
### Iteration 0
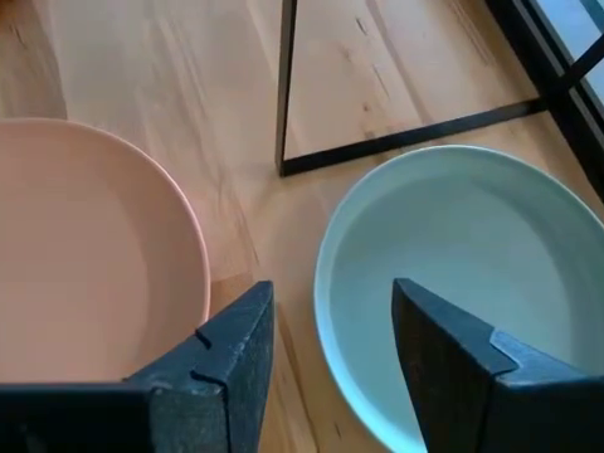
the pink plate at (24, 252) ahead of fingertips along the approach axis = 11.1 centimetres.

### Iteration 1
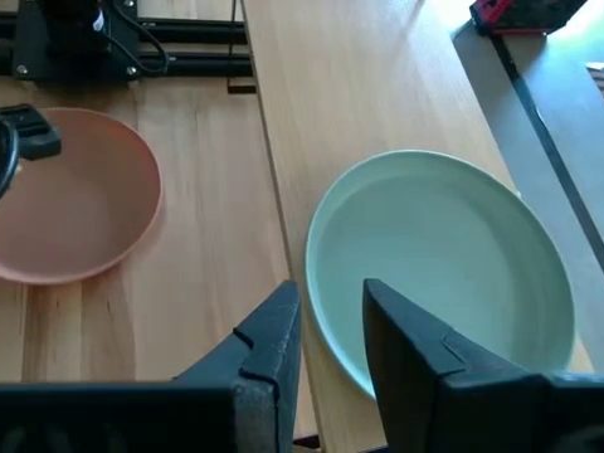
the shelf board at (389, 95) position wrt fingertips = Right 6.7 centimetres, up 3.9 centimetres and forward 26.4 centimetres.
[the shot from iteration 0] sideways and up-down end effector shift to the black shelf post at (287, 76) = Left 1.5 centimetres and up 5.5 centimetres.

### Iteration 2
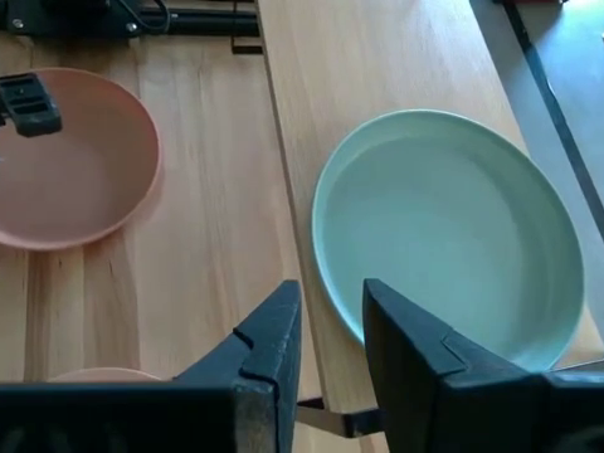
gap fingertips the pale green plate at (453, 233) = 19.4 centimetres.

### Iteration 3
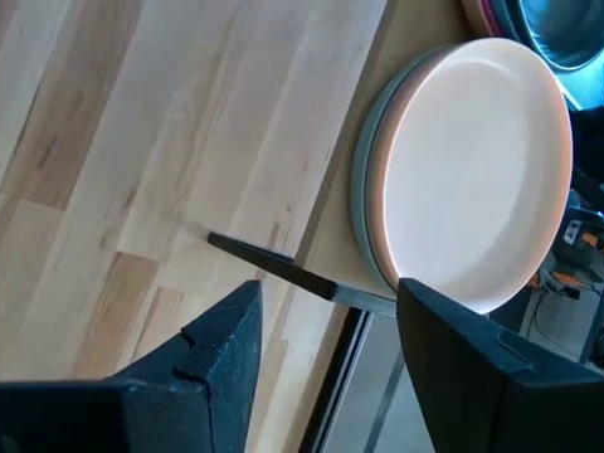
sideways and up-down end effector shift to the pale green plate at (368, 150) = Right 3.1 centimetres and up 1.4 centimetres.
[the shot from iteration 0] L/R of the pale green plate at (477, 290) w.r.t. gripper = Right.
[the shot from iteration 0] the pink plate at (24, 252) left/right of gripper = Left.
